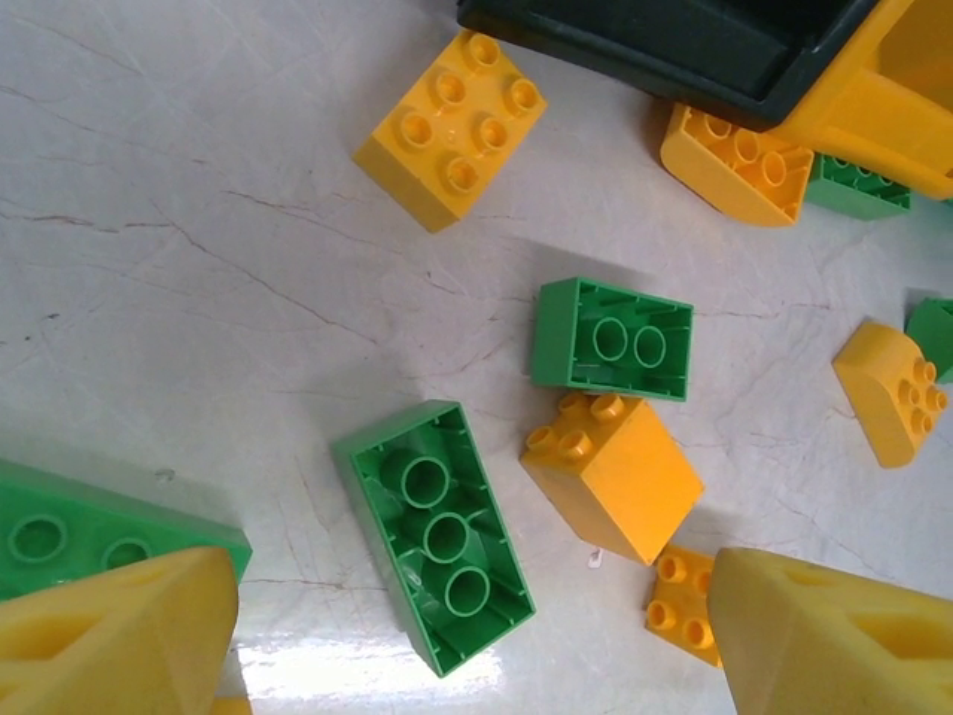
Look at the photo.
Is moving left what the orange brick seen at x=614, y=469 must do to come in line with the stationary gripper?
Yes
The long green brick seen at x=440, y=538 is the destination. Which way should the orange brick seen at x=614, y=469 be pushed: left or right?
Left
